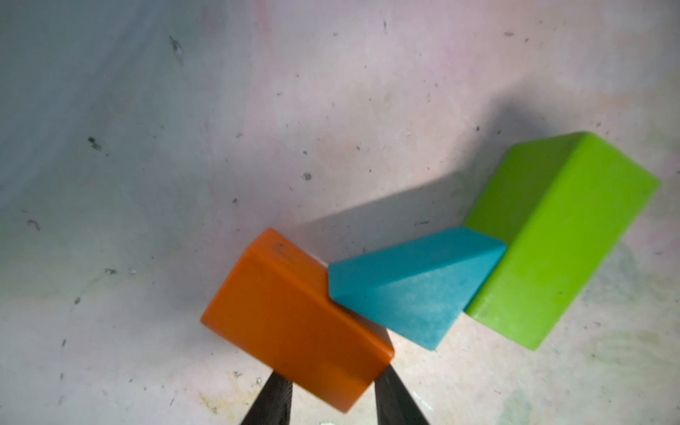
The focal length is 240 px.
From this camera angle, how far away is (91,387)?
11.2cm

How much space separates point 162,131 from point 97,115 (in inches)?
0.92

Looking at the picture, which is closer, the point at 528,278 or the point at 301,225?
the point at 528,278

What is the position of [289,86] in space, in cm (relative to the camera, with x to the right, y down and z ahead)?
(-1.6, -4.7, 8.7)

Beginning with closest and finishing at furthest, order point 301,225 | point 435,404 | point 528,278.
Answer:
point 528,278, point 301,225, point 435,404

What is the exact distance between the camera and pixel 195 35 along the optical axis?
0.272 feet

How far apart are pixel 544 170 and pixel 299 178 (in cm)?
8.1

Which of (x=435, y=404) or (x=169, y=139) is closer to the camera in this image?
(x=169, y=139)

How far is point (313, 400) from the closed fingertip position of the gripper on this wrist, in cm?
3.8

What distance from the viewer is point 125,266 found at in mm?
100

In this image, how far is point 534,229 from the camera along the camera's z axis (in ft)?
0.231

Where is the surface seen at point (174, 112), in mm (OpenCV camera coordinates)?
(-59, -38, 88)

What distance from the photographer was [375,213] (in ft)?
0.317

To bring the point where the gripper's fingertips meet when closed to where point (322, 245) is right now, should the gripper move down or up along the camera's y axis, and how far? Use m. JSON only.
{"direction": "up", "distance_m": 0.041}

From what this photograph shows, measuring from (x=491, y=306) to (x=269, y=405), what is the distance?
2.86 inches

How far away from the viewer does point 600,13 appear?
0.084 meters

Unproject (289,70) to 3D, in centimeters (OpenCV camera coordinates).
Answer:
(-1.6, -5.1, 8.6)

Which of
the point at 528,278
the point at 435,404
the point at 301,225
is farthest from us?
the point at 435,404

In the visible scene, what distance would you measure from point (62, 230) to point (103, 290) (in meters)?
0.027

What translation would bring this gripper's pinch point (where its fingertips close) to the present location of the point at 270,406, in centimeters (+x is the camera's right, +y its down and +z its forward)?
(-1.8, -0.1, -2.7)

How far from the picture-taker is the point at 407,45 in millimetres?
85

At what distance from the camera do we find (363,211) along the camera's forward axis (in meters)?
0.097

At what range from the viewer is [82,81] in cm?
8.5

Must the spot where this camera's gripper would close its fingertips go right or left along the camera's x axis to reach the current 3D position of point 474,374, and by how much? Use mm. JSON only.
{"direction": "right", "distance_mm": 67}

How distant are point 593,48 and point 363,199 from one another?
9.7 centimetres

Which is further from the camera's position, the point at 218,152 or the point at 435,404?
the point at 435,404

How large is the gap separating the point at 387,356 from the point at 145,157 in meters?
0.111
